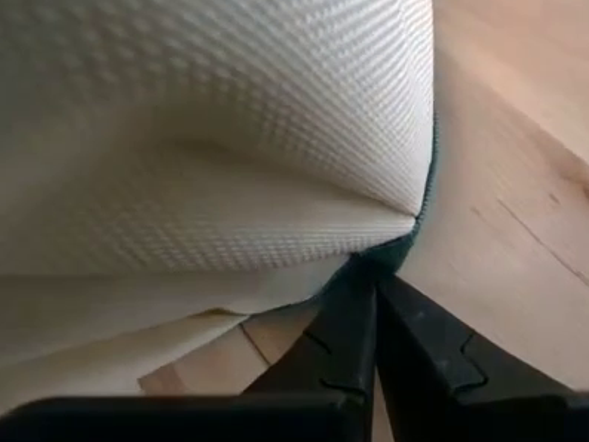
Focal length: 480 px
Input: What's the z-distance of the point at (160,335) from the camera in meters? A rough figure will do. Number only.
Output: 0.12
Input: Estimate the distance from the camera to the point at (273,371). In meters, please. A rough figure will do. Number only.
Output: 0.06
Input: Estimate the true distance between the point at (273,371) and the point at (444,362). In meters, please. A rough figure will do. Number only.
Output: 0.02
Input: depth from camera for the point at (166,402)
In meters, please. A rough figure will do. Number only.
Output: 0.04
Input: Work out how far the point at (300,355) is from the point at (442,381). In meters, please. A rough figure will do. Number only.
Output: 0.02
Input: Where along the depth axis is the point at (442,381), counting from the camera in meters? A rough figure will do. Number only.
Output: 0.06
Input: At what distance from the camera does the point at (131,424) appear in meters? A rough figure will do. Number only.
Output: 0.04
